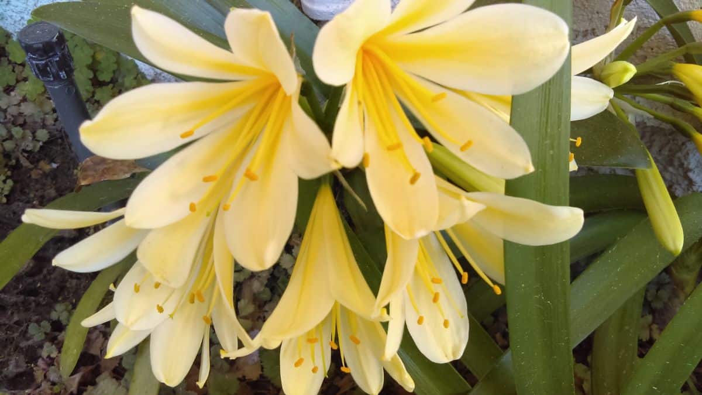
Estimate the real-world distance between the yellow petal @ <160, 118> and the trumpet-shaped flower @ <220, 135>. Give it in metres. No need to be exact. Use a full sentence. The distance of the yellow petal @ <160, 118> from the trumpet-shaped flower @ <220, 135> is about 0.02 m.
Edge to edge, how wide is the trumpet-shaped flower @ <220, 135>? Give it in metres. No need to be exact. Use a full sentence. To grasp the trumpet-shaped flower @ <220, 135>, the gripper must open about 0.06 m.
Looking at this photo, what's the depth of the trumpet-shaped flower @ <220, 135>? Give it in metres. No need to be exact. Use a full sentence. Seen from the camera, the trumpet-shaped flower @ <220, 135> lies at a depth of 0.20 m.
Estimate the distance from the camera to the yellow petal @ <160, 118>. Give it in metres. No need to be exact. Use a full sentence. In camera coordinates, the yellow petal @ <160, 118> has a depth of 0.19 m.
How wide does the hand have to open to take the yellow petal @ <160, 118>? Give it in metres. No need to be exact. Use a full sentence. A gripper closing on the yellow petal @ <160, 118> needs an opening of about 0.02 m.
